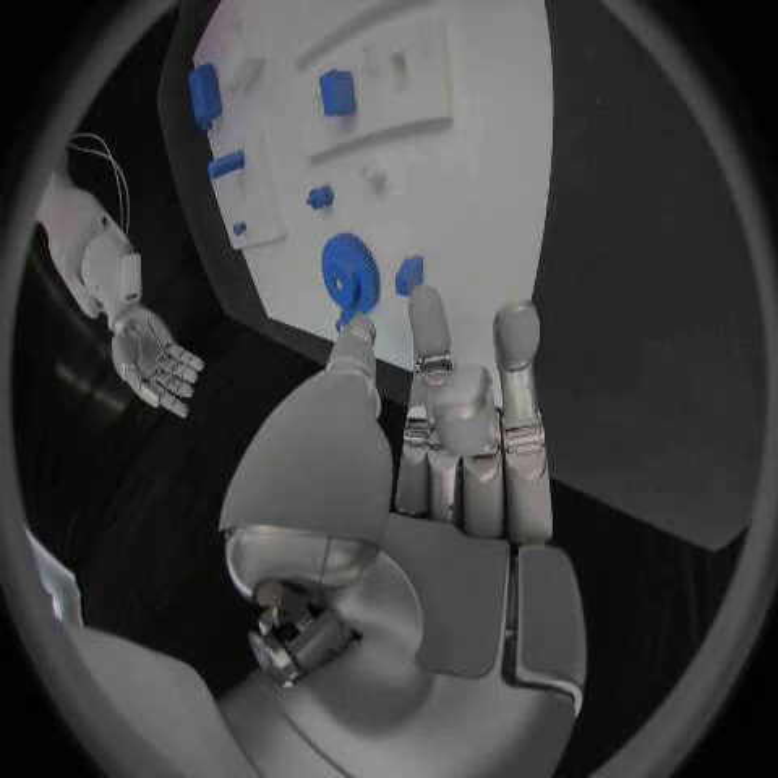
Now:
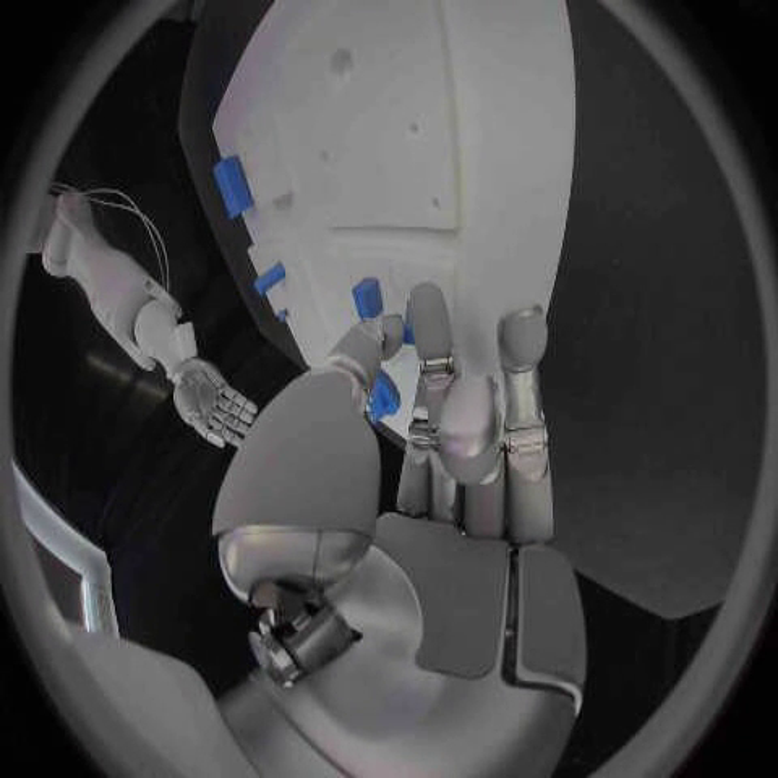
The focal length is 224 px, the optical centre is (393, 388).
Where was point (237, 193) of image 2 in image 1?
[206, 97]
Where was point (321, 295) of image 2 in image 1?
[283, 177]
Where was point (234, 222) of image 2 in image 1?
[199, 162]
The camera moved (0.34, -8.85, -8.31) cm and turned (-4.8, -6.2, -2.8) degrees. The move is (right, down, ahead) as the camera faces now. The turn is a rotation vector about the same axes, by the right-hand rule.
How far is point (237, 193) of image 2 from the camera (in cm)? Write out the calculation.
In image 1: (206, 97)
Lens distortion: too large to triangulate
Estimated depth ≈ 18.1 cm
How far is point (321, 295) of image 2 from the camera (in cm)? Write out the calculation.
In image 1: (283, 177)
Lens distortion: too large to triangulate
Estimated depth ≈ 23.2 cm
